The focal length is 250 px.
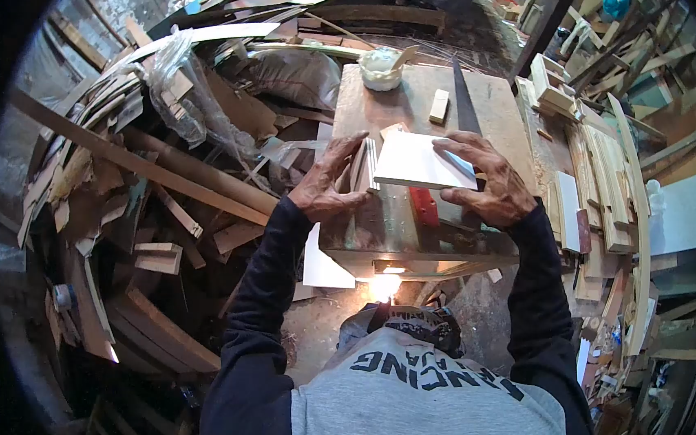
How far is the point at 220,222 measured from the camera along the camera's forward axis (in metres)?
1.240

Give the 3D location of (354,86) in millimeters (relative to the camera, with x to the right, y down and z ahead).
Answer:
(8, -278, 481)

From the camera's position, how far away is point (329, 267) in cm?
121.2

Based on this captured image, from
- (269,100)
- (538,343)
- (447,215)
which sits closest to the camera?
(538,343)

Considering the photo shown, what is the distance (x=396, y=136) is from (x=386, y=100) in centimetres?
18.2

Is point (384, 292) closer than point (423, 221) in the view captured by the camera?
No

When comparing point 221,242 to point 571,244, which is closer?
point 571,244

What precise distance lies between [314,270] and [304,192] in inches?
37.24

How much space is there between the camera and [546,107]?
0.482 meters

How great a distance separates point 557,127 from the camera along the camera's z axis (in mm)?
480

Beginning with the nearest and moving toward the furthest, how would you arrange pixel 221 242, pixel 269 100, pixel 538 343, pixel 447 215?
pixel 538 343 → pixel 447 215 → pixel 221 242 → pixel 269 100

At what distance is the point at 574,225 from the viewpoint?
0.396 m

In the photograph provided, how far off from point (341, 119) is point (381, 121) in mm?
77

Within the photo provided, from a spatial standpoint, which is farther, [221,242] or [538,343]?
[221,242]

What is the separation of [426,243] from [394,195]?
0.093 metres

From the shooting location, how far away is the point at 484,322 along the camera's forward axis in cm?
117.0

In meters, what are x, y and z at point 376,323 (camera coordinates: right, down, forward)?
(0.051, 0.203, 0.447)

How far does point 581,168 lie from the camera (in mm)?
416

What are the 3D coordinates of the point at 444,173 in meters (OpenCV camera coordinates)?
(0.119, -0.055, 0.293)

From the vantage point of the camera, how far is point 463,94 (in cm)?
43.8

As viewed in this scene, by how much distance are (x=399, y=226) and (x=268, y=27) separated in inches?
36.69

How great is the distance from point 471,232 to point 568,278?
12.53 inches

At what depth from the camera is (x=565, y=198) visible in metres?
0.407
